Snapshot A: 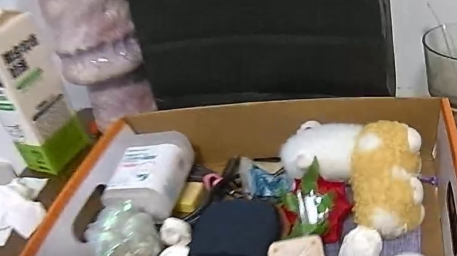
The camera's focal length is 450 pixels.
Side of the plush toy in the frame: right.
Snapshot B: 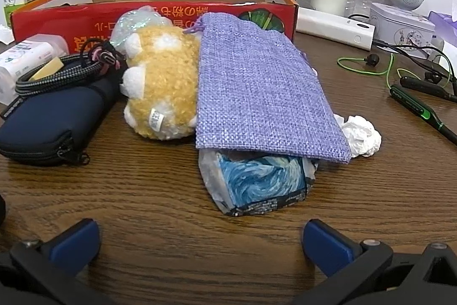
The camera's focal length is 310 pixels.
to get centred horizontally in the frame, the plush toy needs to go right.
